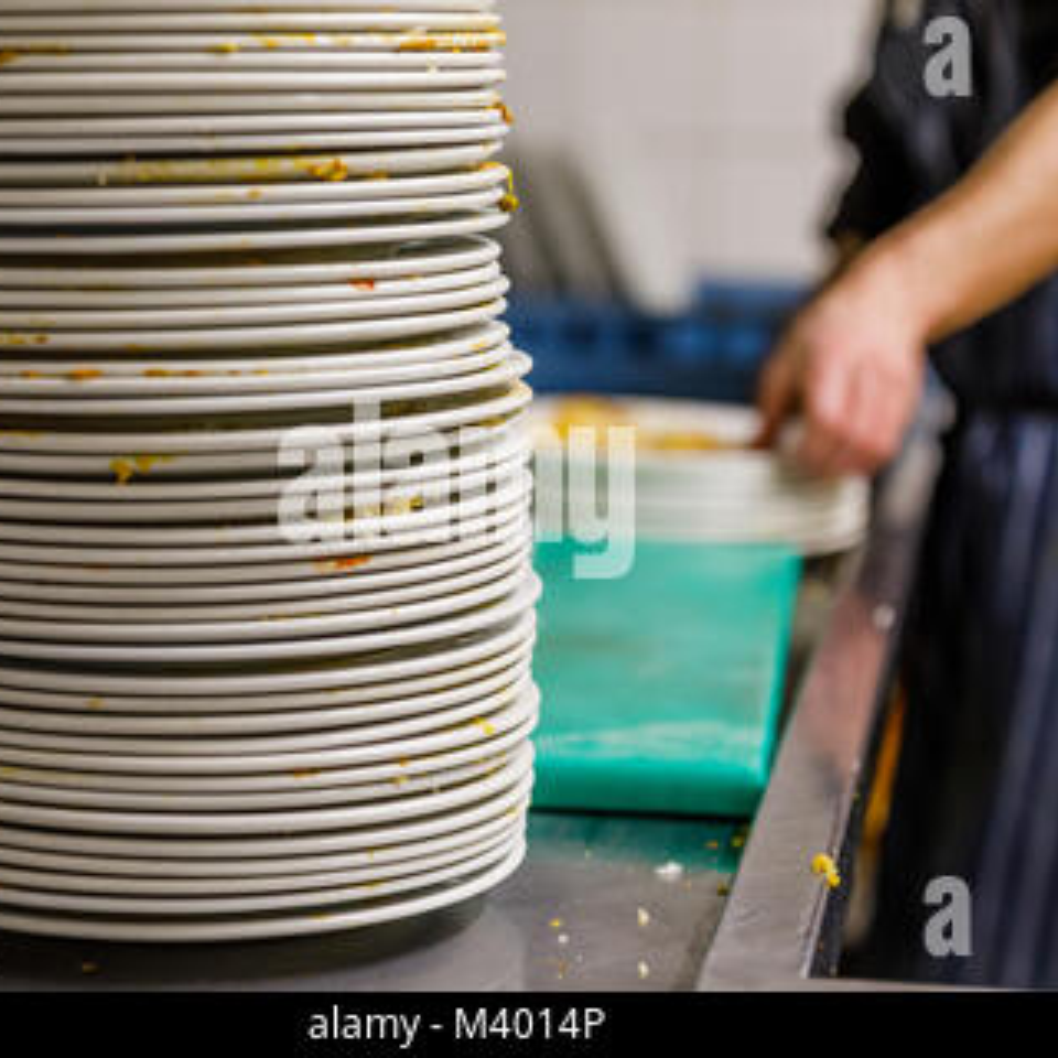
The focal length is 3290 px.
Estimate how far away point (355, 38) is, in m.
1.280
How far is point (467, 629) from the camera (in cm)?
132.6
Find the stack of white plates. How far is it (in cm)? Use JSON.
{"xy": [689, 477], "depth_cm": 205.2}
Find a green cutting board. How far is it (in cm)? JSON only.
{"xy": [662, 679], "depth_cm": 168.7}
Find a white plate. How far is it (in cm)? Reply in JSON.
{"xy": [153, 44], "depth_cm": 126.2}
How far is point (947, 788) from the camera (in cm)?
217.5
